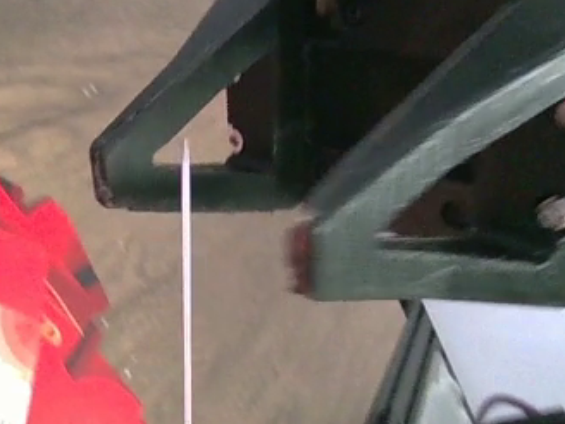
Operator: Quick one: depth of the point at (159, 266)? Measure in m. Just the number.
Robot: 0.376
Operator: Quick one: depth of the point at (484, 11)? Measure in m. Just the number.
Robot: 0.154
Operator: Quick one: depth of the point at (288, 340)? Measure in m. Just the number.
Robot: 0.479
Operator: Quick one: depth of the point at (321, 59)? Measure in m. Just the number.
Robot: 0.184
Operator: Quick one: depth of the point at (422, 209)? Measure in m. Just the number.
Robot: 0.172
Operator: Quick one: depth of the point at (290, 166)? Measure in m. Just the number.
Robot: 0.190
